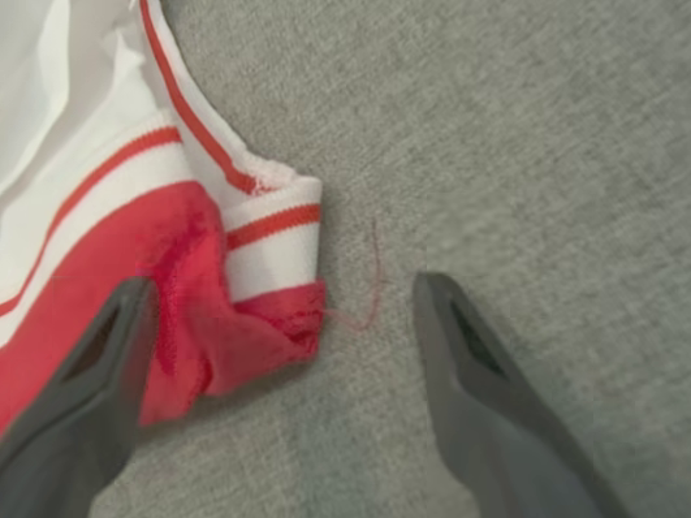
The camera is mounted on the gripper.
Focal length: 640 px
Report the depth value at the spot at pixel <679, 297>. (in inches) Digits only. 3.4
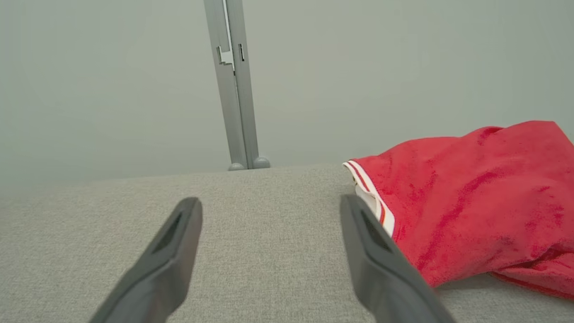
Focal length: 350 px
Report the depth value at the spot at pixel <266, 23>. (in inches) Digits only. 27.6
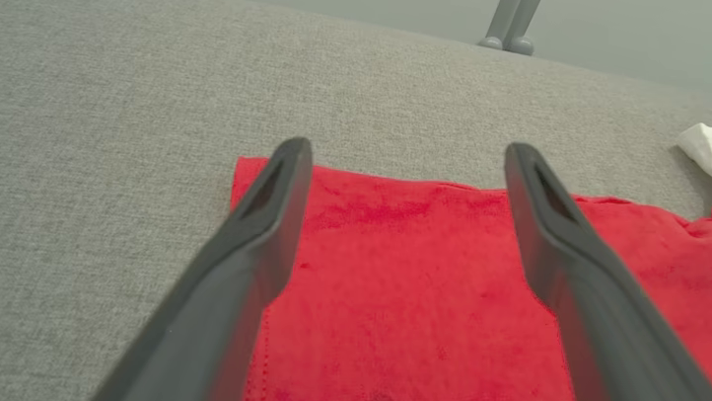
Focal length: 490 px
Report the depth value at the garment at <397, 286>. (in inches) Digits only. 7.6
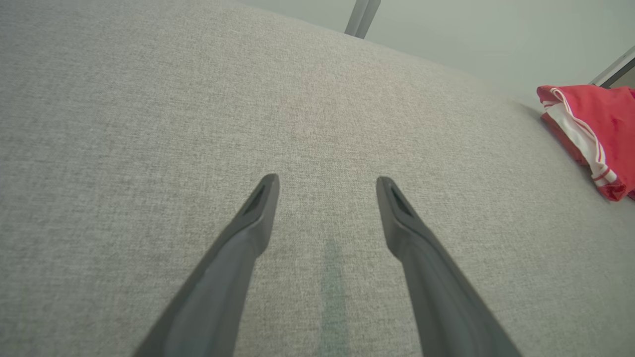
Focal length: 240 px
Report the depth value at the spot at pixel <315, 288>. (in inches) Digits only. 4.7
